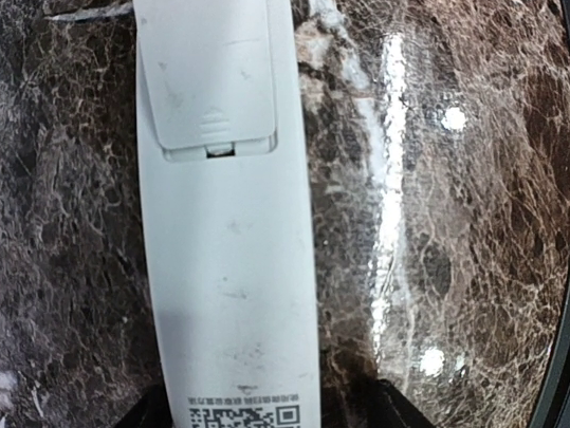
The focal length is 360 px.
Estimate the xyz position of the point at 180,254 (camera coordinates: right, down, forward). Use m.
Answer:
(-0.021, 0.008, 0.071)

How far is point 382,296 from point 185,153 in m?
0.064

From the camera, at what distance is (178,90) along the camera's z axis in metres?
0.070

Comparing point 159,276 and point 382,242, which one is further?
point 382,242

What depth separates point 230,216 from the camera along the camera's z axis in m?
0.071

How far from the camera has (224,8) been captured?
69 millimetres

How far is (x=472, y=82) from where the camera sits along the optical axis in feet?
0.311

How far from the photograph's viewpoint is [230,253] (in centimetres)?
7.2

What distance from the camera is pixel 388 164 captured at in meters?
0.094

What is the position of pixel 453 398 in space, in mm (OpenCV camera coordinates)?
(55, 60, 99)

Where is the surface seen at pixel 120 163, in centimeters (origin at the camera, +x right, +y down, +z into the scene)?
(-4.5, -1.4, 9.1)

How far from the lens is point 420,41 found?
93 mm

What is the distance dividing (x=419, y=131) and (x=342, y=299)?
5.1 cm

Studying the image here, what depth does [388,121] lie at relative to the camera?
0.308 feet

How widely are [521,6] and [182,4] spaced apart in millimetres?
113

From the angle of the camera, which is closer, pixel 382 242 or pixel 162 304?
pixel 162 304

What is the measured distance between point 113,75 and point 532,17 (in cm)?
14.0

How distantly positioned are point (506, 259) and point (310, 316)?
0.223ft

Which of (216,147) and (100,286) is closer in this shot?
(216,147)

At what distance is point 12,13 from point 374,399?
0.168 meters

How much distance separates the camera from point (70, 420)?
93 millimetres
